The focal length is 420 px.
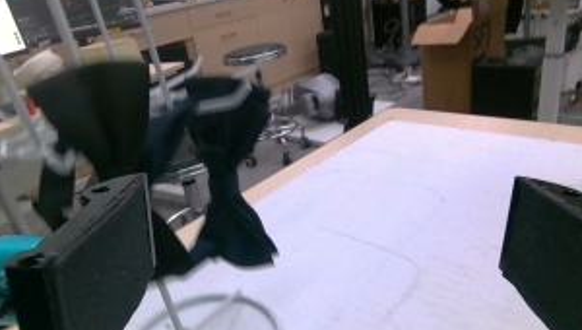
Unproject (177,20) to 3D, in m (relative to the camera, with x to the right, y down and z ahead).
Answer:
(-0.736, -0.934, 2.733)

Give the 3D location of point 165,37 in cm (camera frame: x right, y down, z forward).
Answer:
(-80.2, -81.1, 269.7)

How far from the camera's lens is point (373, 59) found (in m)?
3.770

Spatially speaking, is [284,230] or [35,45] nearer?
[284,230]

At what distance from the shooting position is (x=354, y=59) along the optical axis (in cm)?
154.8

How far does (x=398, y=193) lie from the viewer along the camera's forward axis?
51.5 cm

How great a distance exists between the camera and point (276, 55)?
2.069 meters

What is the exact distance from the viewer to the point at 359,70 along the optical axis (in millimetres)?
1578

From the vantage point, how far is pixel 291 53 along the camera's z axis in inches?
137.31

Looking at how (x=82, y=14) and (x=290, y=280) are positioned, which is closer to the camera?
(x=290, y=280)

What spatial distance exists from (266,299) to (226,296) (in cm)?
3.9

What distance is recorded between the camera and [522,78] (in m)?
2.052

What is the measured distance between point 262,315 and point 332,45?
316.5cm

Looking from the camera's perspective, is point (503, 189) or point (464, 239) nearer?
point (464, 239)

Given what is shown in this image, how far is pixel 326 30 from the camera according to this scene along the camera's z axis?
355.0 centimetres

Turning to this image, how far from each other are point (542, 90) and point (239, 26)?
6.616 feet

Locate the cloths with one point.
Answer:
(165, 146)

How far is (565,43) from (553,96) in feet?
0.753
